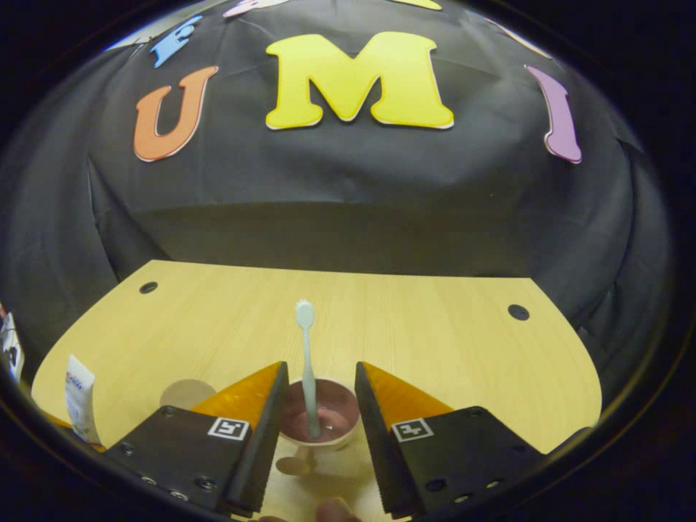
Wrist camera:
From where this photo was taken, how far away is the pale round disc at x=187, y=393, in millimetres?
215
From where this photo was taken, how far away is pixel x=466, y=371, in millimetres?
281
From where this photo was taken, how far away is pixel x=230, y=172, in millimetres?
425
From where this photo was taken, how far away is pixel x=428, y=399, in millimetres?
92
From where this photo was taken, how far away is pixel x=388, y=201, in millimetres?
431
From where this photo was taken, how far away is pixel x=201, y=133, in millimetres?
379
